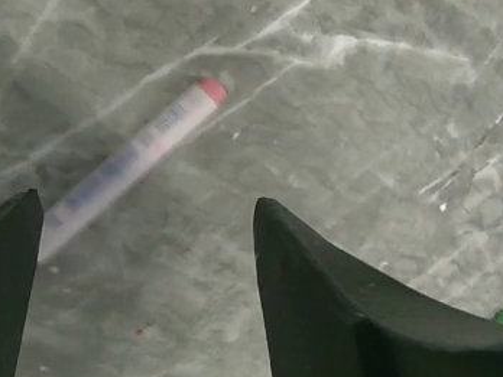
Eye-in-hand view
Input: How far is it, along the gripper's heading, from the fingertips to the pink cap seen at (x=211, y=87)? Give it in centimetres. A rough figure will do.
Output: About 8 cm along the axis.
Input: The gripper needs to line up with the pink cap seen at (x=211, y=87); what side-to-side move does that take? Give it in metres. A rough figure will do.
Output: That's 0.02 m right.
